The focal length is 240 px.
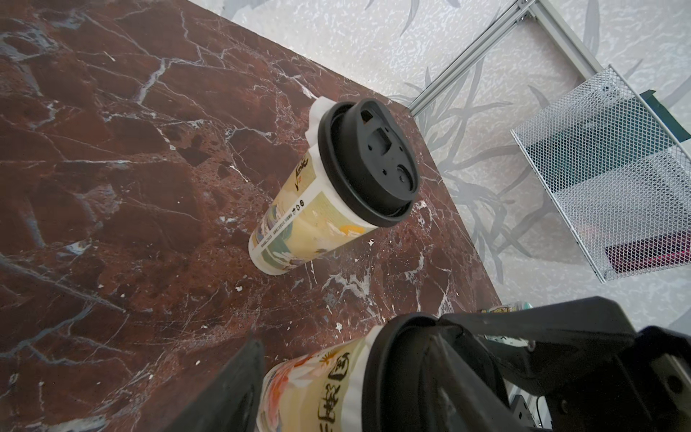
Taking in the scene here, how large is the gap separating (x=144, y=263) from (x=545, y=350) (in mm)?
291

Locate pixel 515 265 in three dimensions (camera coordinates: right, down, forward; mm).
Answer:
(468, 128, 662)

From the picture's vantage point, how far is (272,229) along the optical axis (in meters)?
0.22

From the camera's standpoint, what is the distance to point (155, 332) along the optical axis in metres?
0.19

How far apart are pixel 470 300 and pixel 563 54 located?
589 mm

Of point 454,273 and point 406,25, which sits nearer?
point 454,273

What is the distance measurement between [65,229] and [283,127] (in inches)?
10.64

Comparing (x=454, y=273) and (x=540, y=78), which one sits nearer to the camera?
(x=454, y=273)

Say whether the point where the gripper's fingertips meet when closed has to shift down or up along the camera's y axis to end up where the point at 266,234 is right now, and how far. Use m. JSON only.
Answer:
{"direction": "up", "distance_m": 0.033}

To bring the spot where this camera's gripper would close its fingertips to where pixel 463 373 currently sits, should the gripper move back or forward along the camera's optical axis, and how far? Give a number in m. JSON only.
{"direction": "back", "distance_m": 0.023}

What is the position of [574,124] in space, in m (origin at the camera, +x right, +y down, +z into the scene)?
(0.471, -0.174, 0.495)

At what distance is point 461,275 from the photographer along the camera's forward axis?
552 millimetres

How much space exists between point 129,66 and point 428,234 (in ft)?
1.77

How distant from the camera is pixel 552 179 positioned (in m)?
0.52

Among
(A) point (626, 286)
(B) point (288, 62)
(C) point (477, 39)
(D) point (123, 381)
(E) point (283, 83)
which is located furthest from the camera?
(C) point (477, 39)

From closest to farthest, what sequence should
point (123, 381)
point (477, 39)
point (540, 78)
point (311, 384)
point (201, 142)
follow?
point (311, 384) < point (123, 381) < point (201, 142) < point (540, 78) < point (477, 39)

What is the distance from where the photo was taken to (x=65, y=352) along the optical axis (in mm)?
161

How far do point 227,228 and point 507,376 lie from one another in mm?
264

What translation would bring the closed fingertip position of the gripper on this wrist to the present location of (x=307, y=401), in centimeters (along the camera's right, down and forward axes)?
(-2.1, 5.1, 4.5)

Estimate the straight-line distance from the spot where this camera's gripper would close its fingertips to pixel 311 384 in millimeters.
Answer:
70

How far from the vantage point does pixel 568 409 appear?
12.8 cm

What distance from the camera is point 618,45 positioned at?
517 mm

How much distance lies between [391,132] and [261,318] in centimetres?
20.8

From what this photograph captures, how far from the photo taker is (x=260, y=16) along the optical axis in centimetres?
44.7

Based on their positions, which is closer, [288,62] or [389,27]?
[288,62]

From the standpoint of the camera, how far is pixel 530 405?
0.49 m

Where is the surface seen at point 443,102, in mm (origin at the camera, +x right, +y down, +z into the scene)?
(323, -340, 785)
